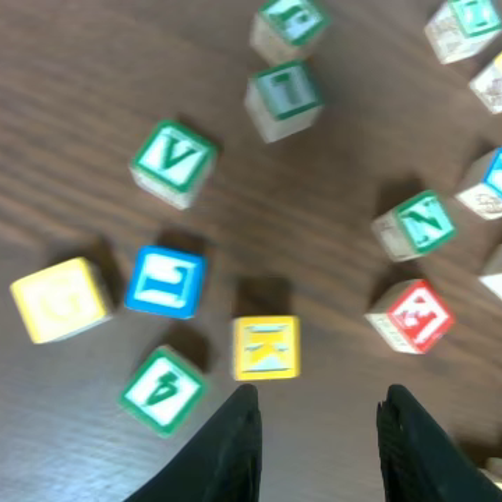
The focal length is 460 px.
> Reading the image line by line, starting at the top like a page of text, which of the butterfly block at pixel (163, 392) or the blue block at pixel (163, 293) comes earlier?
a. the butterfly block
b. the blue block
b
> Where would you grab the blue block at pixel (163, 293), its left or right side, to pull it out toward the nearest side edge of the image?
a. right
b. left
b
